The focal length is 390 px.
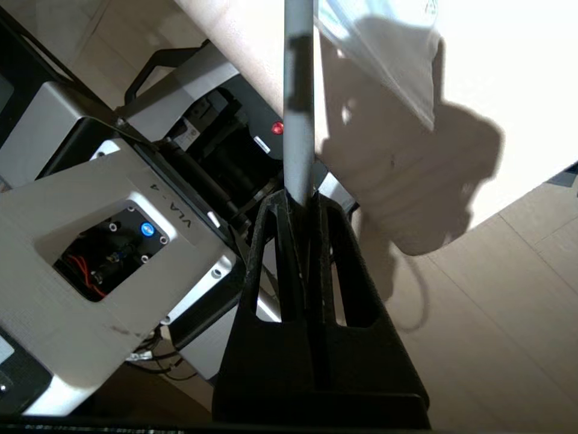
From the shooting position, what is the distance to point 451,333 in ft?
3.800

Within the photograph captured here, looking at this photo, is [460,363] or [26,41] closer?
[26,41]

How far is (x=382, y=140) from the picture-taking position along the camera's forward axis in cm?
25.5

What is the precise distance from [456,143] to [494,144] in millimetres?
21

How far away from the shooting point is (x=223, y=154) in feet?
2.868

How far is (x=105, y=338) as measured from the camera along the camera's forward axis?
243 mm

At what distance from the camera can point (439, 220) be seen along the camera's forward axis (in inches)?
10.47

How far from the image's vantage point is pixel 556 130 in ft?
0.766

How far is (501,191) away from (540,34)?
9.0 cm

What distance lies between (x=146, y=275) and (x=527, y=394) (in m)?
1.263

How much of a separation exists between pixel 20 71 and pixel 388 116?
0.392 meters

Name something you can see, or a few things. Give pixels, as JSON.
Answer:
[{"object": "toothbrush handle", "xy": [297, 96]}]

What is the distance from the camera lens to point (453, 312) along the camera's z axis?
1136mm

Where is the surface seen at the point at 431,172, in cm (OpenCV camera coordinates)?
(9.0, -2.9, 25.6)

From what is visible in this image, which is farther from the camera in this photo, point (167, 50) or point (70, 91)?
point (167, 50)

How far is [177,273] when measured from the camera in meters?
0.344

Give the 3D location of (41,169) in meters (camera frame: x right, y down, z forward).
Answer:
(-0.282, -0.054, 0.420)
